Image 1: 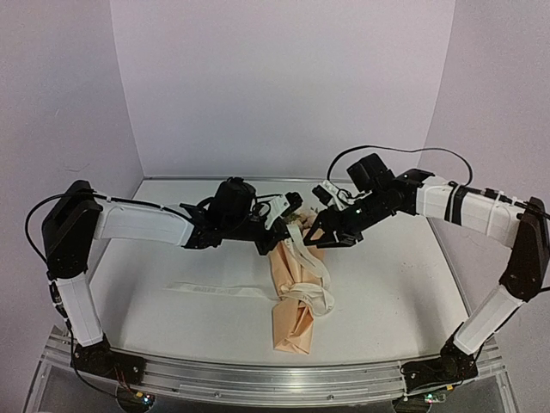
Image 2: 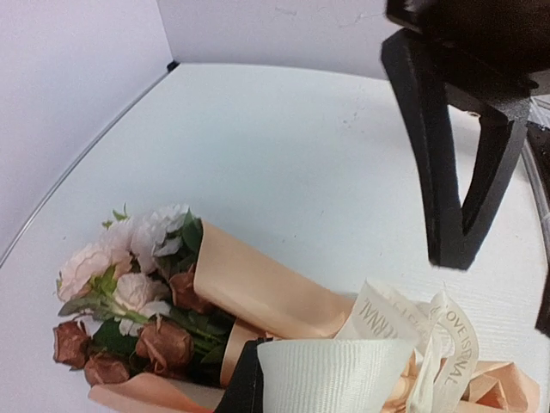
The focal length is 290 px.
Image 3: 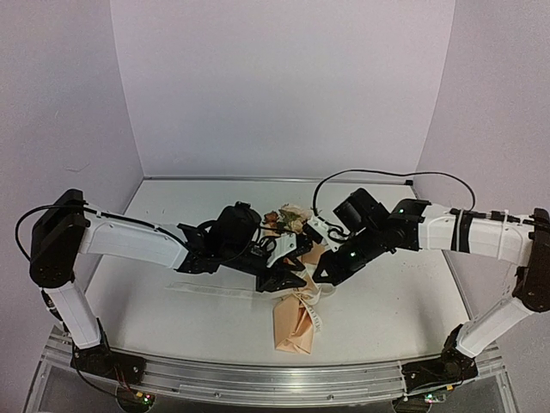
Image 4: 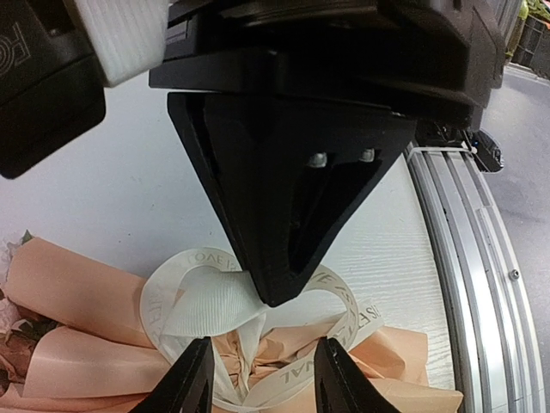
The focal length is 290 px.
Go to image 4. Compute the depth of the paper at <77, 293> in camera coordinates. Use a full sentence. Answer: Relative to the camera, the paper at <77, 293> sits at a depth of 16.6 centimeters.
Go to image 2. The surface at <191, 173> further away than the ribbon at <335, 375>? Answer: yes
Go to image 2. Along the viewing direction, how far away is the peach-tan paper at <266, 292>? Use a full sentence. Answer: The distance from the camera to the peach-tan paper at <266, 292> is 17.6 centimeters.
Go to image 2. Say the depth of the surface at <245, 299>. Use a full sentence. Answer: The camera's distance to the surface at <245, 299> comes out to 16.7 centimeters.
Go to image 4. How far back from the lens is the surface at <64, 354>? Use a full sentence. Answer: Measured from the camera, the surface at <64, 354> is 12.0 centimeters away.
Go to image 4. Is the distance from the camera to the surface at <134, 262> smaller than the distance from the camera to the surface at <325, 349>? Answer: no
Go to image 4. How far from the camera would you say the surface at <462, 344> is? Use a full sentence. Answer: Along the camera's viewing axis, the surface at <462, 344> is 19.5 centimeters out.
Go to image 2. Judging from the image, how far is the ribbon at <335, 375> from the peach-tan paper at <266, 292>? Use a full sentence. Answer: The Euclidean distance from the ribbon at <335, 375> to the peach-tan paper at <266, 292> measures 12.2 centimeters.
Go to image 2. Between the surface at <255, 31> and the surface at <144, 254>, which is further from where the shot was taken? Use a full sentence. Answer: Of the two, the surface at <144, 254> and the surface at <255, 31>, the farther is the surface at <255, 31>.
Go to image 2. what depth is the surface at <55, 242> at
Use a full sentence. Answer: From the lens, the surface at <55, 242> is about 32.8 centimeters away.
